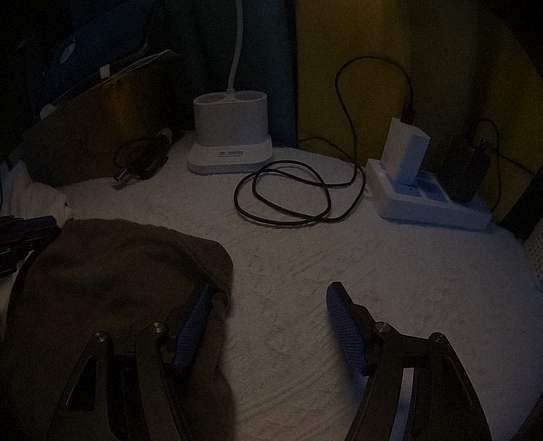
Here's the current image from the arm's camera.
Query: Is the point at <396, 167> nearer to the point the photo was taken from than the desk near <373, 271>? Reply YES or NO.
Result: NO
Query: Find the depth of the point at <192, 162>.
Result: Estimated at 219mm.
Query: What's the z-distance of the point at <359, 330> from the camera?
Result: Roughly 73mm from the viewpoint.
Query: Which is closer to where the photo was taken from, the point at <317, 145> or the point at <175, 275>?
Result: The point at <175, 275>.
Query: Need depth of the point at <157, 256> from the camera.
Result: It's 120mm away.
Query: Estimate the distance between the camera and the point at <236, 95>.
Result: The point at <236, 95> sits about 214mm away.
